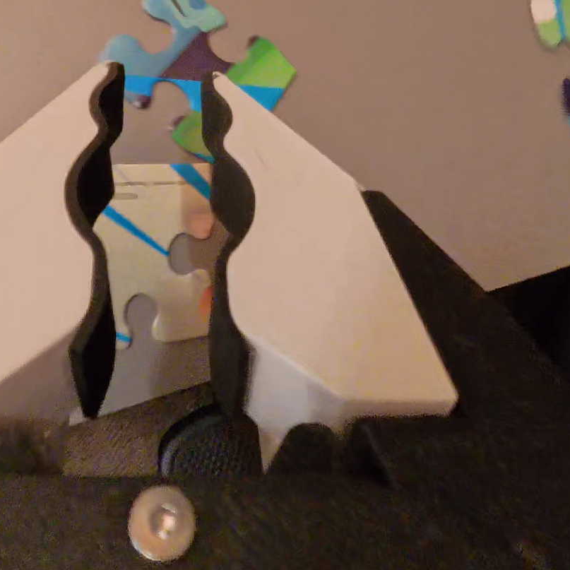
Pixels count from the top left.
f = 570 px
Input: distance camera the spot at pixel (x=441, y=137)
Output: Approximately 224mm.
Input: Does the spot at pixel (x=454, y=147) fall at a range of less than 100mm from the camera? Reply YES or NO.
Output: NO
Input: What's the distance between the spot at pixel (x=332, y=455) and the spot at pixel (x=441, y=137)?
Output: That's roughly 182mm.
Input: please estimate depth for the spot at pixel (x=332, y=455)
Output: The camera is 68mm from the spot at pixel (x=332, y=455).
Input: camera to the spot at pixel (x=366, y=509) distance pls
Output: Somewhere near 61mm.
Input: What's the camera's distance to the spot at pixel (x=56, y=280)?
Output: It's 76mm away.
